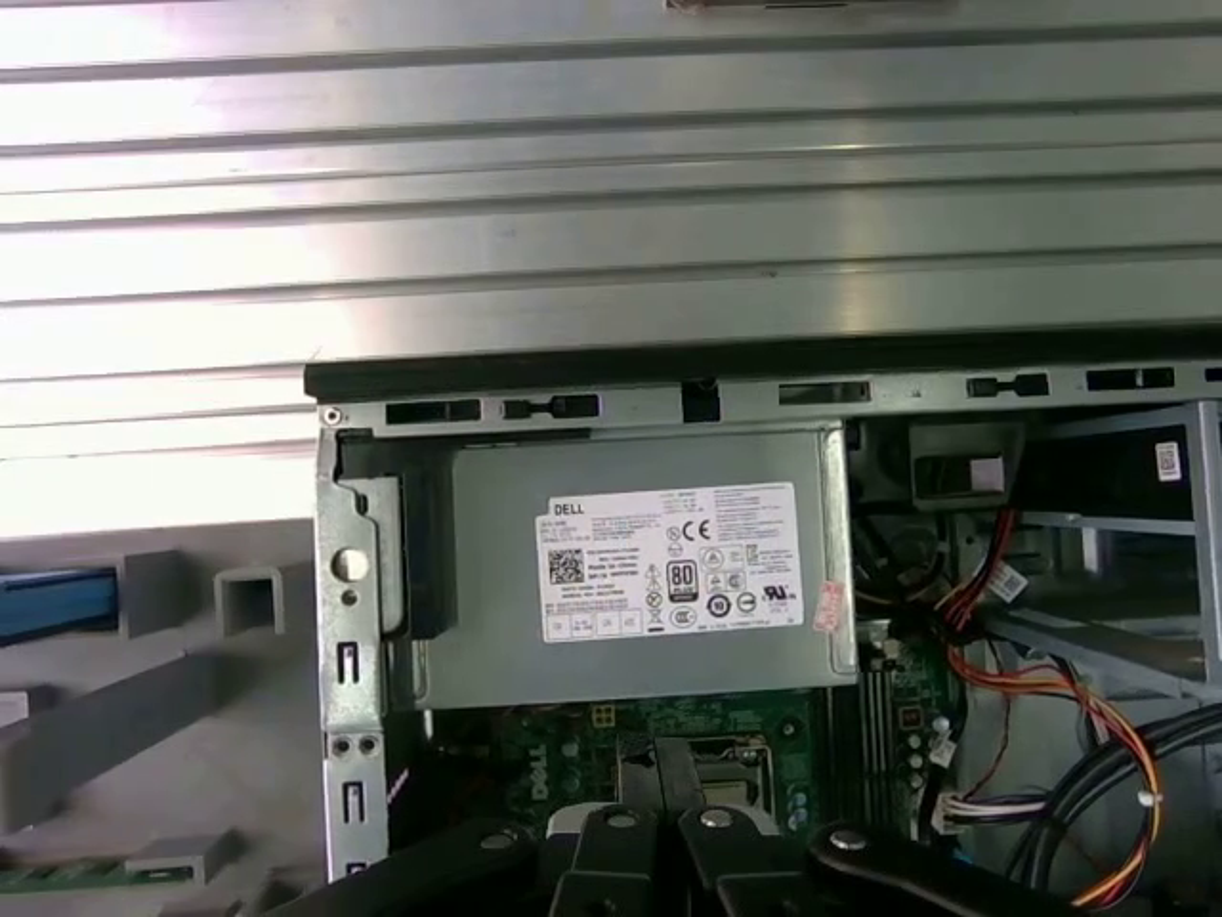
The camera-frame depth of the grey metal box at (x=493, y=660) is 22.1 cm.
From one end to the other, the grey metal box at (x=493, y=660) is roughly 11.6 cm.
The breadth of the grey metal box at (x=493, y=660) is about 7.5 cm.
